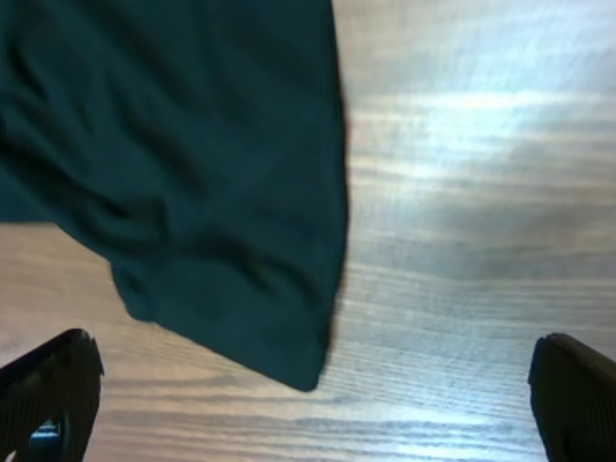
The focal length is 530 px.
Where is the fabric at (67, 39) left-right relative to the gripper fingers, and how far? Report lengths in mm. 159 millimetres left.
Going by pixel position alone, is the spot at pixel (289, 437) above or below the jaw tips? Below.
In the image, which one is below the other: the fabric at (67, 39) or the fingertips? The fingertips.
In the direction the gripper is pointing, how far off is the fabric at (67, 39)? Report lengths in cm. 26.4 centimetres.
